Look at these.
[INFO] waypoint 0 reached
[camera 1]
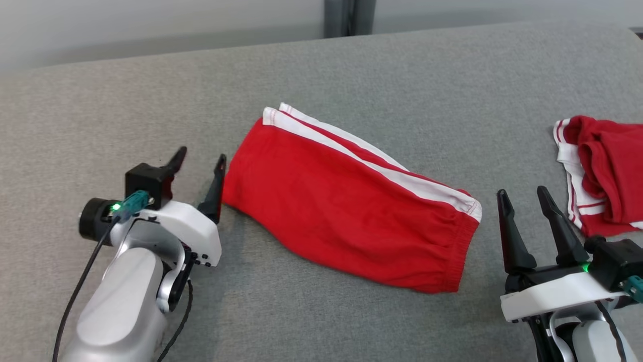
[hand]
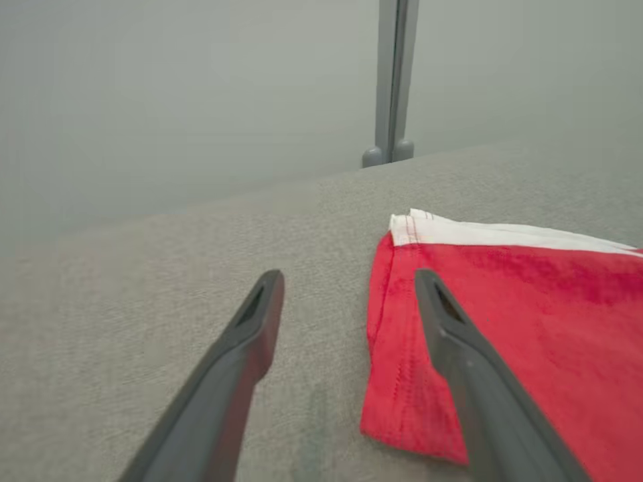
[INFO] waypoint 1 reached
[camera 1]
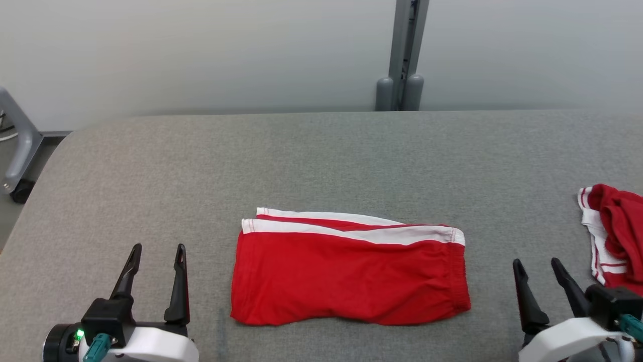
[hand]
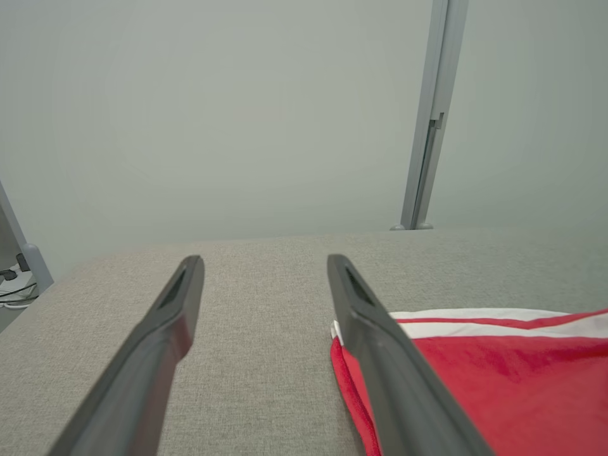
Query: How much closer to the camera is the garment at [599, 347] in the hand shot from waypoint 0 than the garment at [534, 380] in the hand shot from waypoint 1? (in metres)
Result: 0.080 m
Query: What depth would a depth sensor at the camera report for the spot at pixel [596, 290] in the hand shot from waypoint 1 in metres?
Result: 0.347 m
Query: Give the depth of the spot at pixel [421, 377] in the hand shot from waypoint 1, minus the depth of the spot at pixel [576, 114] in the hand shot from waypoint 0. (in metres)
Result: -0.649 m
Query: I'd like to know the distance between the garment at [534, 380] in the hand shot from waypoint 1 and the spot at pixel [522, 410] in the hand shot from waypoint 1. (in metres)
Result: 0.031 m
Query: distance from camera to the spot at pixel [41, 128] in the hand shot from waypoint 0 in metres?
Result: 0.470 m
